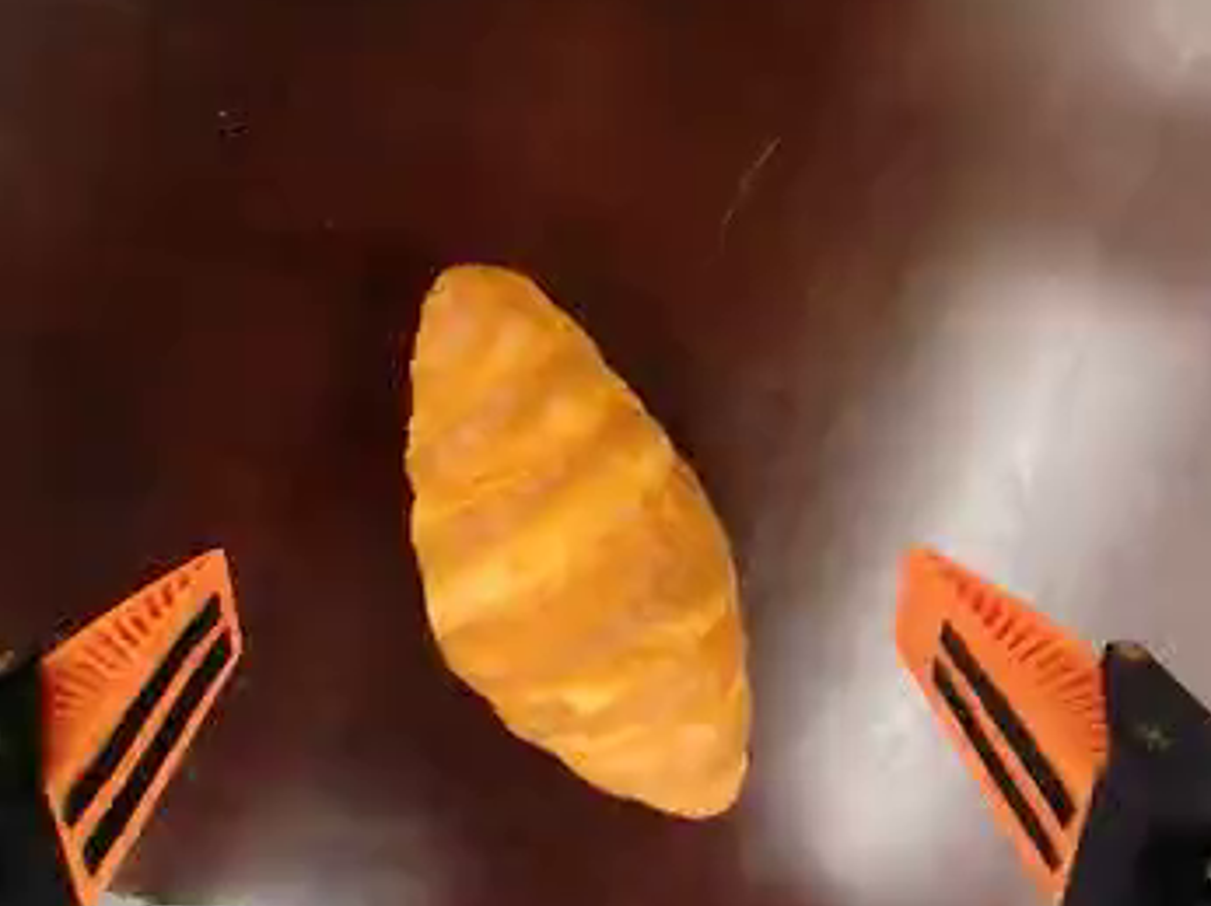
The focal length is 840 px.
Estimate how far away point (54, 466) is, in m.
0.19
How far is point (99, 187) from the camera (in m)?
0.18
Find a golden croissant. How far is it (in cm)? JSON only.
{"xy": [582, 603], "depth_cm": 16.8}
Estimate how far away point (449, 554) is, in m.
0.18
